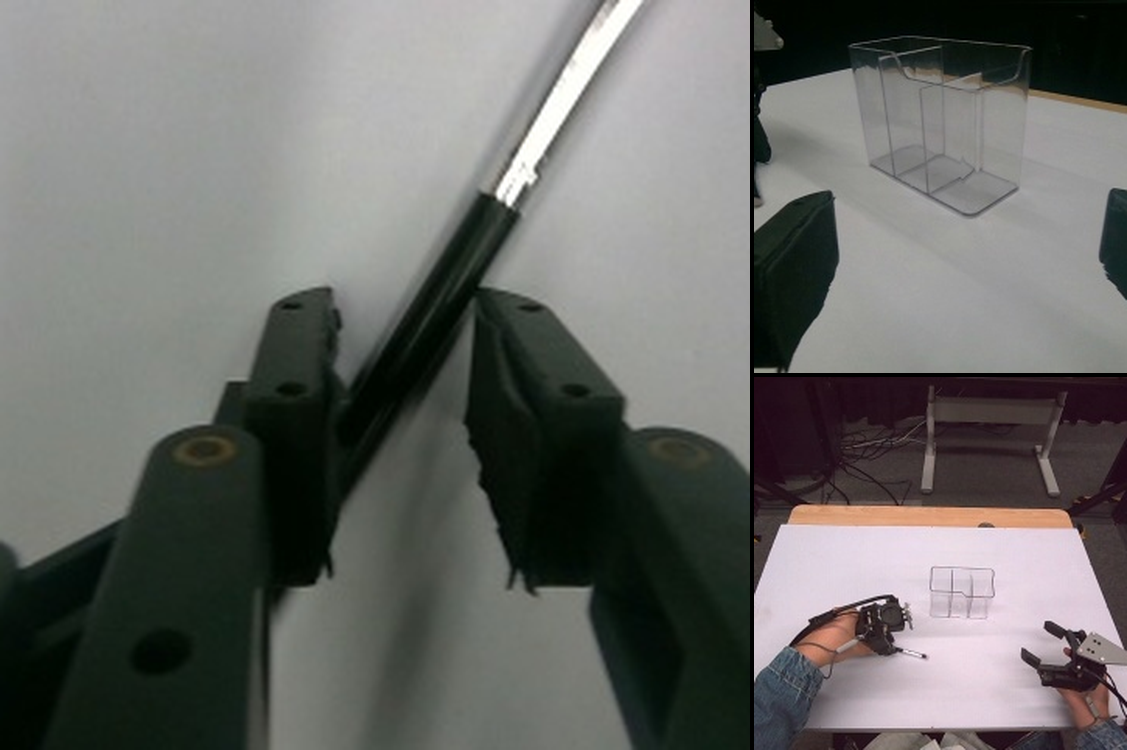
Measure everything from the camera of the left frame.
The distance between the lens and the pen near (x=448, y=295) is 4.1 inches.
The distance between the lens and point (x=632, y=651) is 2.5 inches.
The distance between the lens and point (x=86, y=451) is 4.3 inches.
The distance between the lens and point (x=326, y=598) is 4.6 inches.
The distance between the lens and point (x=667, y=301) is 4.2 inches.
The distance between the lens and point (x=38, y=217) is 4.0 inches.
